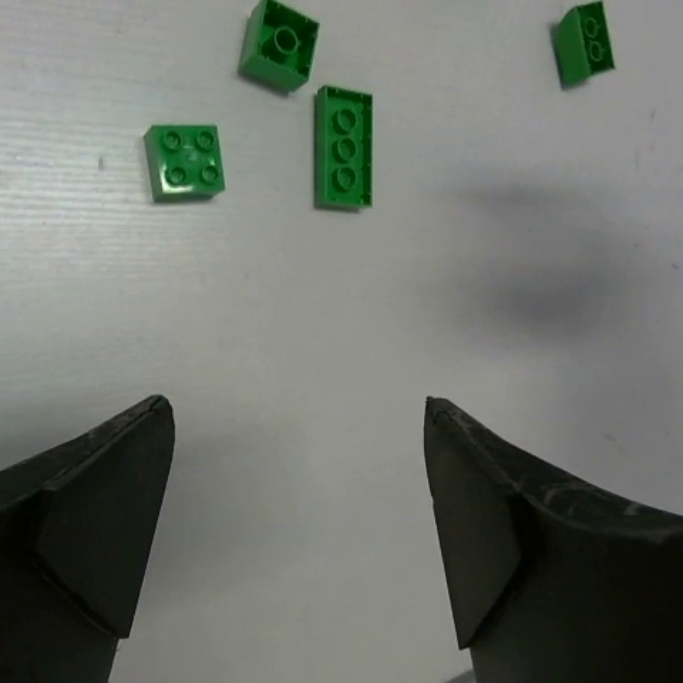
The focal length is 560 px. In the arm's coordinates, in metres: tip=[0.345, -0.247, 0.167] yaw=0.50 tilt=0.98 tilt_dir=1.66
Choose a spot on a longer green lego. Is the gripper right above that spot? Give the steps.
Longer green lego: at (342, 110)
Where the gripper would land: (153, 374)
Gap right in the picture ≈ 0.098 m
Gap up in the picture ≈ 0.145 m
Picture right, in the arm's axes = (cos(yaw), sin(yaw)) = (cos(0.50), sin(0.50)) = (0.878, 0.479)
Picture up, in the arm's axes = (-sin(yaw), cos(yaw)) = (-0.479, 0.878)
Move = gap right × picture right + gap up × picture up = 0.098 × (0.878, 0.479) + 0.145 × (-0.479, 0.878) = (0.017, 0.174) m
Goal = tip + move = (0.345, -0.247) + (0.017, 0.174) = (0.362, -0.073) m
Distance to move = √(0.017² + 0.174²) = 0.175 m
Lined up (within 0.02 m)? 0.175 ≥ 0.02, so no
